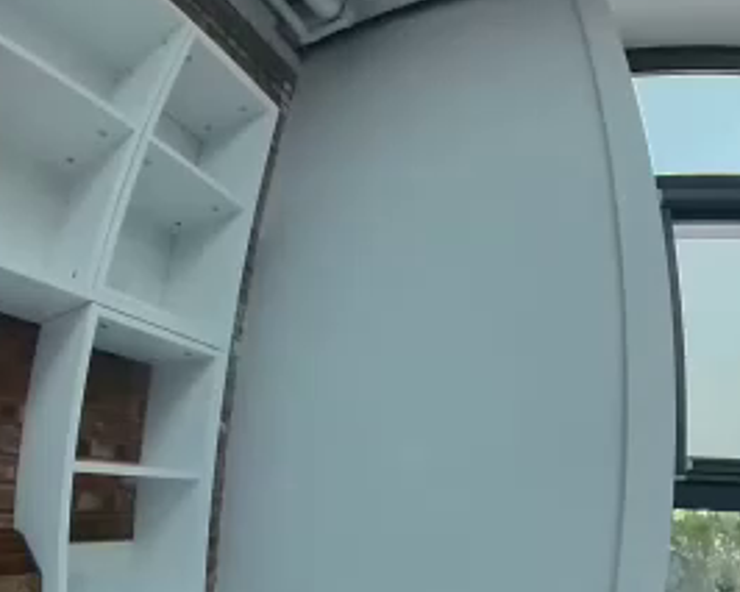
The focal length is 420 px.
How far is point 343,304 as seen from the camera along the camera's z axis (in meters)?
1.146

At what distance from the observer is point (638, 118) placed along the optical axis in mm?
987

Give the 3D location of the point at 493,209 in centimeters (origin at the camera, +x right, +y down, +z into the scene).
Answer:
(29.8, -22.0, 105.2)

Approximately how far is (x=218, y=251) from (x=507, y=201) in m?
0.684

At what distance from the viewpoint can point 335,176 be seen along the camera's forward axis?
1372 mm

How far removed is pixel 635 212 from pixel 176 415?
1092 mm

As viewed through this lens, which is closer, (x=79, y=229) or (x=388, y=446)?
(x=79, y=229)

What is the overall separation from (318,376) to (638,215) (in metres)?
0.859

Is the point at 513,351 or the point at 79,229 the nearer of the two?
the point at 79,229

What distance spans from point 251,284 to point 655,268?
3.645 feet

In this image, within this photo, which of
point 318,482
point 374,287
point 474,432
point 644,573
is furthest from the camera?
point 374,287

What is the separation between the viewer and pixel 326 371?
1084mm

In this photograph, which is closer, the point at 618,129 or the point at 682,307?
the point at 618,129

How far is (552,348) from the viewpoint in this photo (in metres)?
0.842

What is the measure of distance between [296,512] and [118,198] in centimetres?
80.1

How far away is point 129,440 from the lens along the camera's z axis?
0.896 m

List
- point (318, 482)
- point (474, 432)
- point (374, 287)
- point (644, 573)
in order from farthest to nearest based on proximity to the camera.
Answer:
point (374, 287), point (318, 482), point (474, 432), point (644, 573)

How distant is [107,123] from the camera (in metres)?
0.707

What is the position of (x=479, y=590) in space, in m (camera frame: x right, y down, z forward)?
(0.227, 0.580, 0.683)

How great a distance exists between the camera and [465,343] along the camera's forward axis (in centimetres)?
93.6

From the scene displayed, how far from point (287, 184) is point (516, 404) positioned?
3.443 ft

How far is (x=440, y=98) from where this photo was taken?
1.307 m

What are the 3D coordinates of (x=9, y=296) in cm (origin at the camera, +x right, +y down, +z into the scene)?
(-58.4, -4.2, 59.2)
